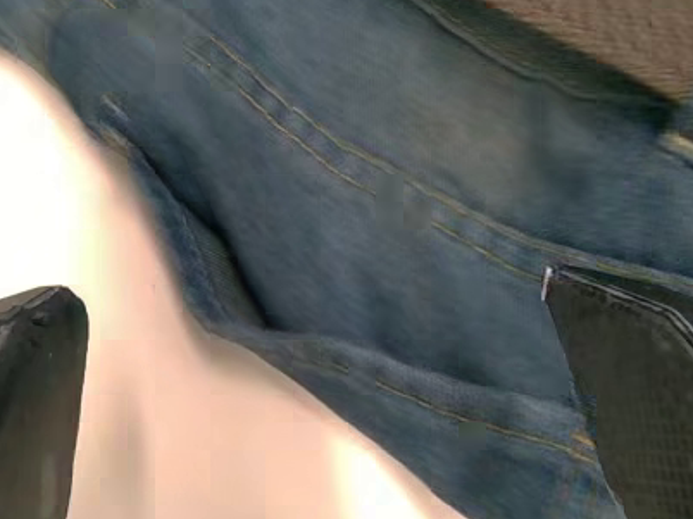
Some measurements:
Relative to the camera, pixel [254, 162] sits at a depth of 6.7 inches.
Relative to the camera, pixel [24, 430] sits at a depth of 2.7 inches.
Relative to the camera, pixel [573, 197] sits at a depth of 6.3 inches.
Relative to the camera, pixel [178, 337] sits at a depth of 6.9 inches.
Relative to the camera, pixel [343, 438] sits at a depth of 6.6 inches.
Relative to the camera, pixel [288, 462] sits at a depth of 6.5 inches.
From the viewpoint of this photo, pixel [416, 452] is 6.0 inches away.
A straight line from pixel [178, 337] to pixel [416, 452] would be 2.6 inches long.
